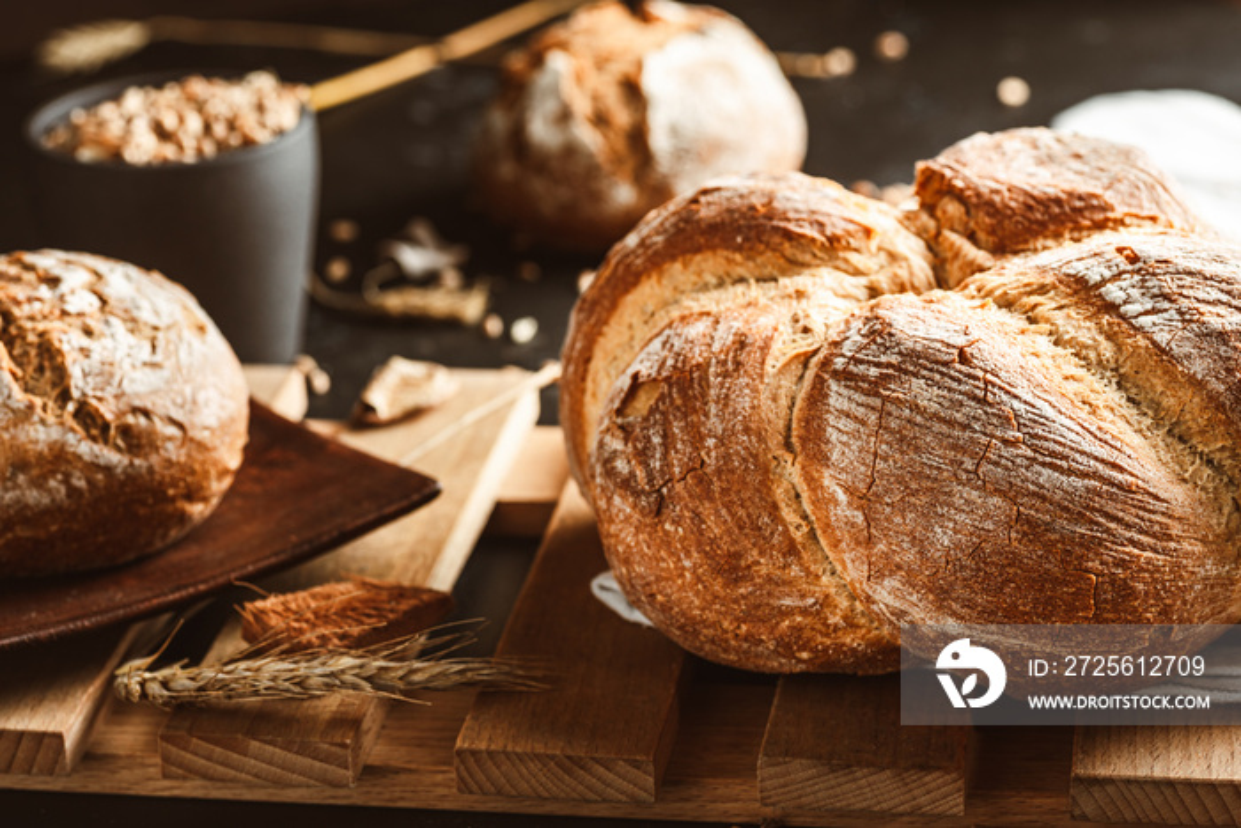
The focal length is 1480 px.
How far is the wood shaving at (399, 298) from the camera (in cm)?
252.5
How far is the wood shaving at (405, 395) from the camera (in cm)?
196.5
